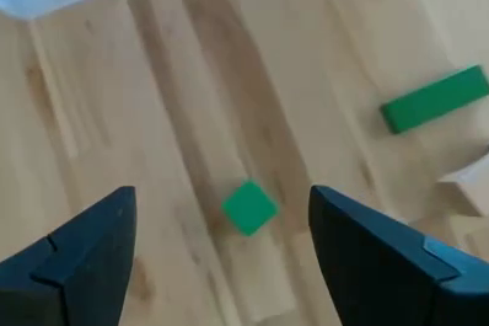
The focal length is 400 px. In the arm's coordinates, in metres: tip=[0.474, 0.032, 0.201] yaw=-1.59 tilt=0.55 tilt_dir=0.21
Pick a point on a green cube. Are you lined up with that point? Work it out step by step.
Green cube: at (248, 206)
Going straight down, the gripper lands at: (240, 204)
Gap right in the image: about 0.007 m
Gap up in the image: about -0.002 m
Image right, in the arm's axes = (cos(yaw), sin(yaw)) = (cos(-1.59), sin(-1.59)) = (-0.019, -1.000)
Image up, in the arm's axes = (-sin(yaw), cos(yaw)) = (1.000, -0.019)
Move = gap right * image right + gap up * image up = 0.007 * (-0.019, -1.000) + (-0.002) * (1.000, -0.019) = (-0.002, -0.007) m
Goal = tip + move = (0.474, 0.032) + (-0.002, -0.007) = (0.472, 0.025) m
Length of the move = sqrt((-0.002)^2 + (-0.007)^2) = 0.007 m
Lined up (within 0.02 m)? 0.007 < 0.02, so yes
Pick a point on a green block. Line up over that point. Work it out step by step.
Green block: at (465, 87)
Going straight down, the gripper lands at: (240, 204)
Gap right in the image: about 0.166 m
Gap up in the image: about 0.084 m
Image right, in the arm's axes = (cos(yaw), sin(yaw)) = (cos(-1.59), sin(-1.59)) = (-0.019, -1.000)
Image up, in the arm's axes = (-sin(yaw), cos(yaw)) = (1.000, -0.019)
Move = gap right * image right + gap up * image up = 0.166 * (-0.019, -1.000) + 0.084 * (1.000, -0.019) = (0.081, -0.168) m
Goal = tip + move = (0.474, 0.032) + (0.081, -0.168) = (0.555, -0.136) m
Length of the move = sqrt(0.081^2 + (-0.168)^2) = 0.187 m
Lined up already (within 0.02 m)? 0.187 >= 0.02, so no
